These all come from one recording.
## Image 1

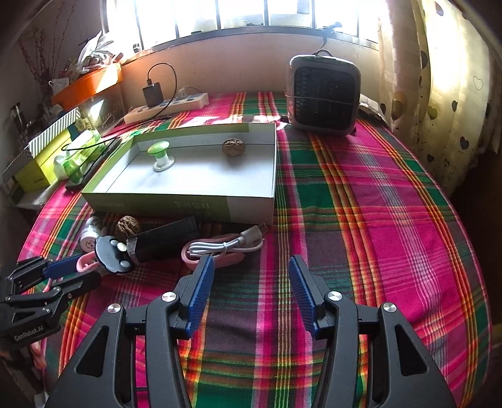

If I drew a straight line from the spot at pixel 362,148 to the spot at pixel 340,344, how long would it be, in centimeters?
30.2 cm
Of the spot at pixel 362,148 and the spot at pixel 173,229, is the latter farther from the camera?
No
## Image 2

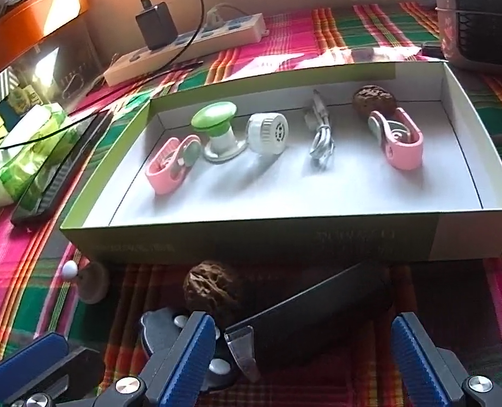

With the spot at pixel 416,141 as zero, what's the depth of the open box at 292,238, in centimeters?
-3.7 cm
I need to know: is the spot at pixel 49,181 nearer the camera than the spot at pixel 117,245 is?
No
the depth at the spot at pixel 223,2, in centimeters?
51.4 cm
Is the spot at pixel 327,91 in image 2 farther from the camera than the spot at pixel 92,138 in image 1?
No
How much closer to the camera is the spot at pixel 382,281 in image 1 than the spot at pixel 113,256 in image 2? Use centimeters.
6.1 cm
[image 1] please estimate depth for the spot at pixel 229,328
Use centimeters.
11.8 cm
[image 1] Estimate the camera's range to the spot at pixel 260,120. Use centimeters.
33.2 cm
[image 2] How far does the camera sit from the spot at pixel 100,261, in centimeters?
19.7 cm
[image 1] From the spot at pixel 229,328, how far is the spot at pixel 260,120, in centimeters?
33.1 cm
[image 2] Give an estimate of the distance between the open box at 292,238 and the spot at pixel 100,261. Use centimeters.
12.9 cm
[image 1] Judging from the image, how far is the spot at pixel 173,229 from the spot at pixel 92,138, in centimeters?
40.2 cm
